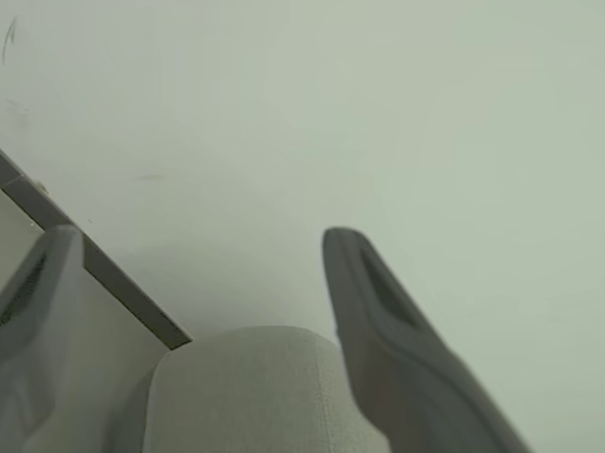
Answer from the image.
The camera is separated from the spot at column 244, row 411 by 69.7 cm.
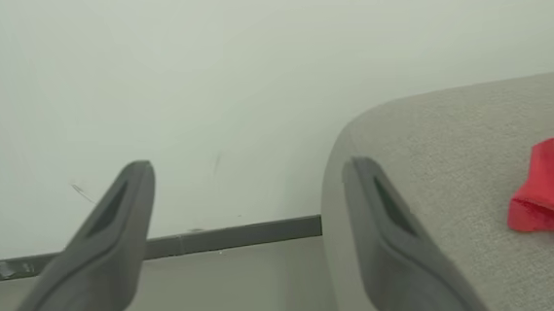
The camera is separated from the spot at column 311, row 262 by 88.3 cm.
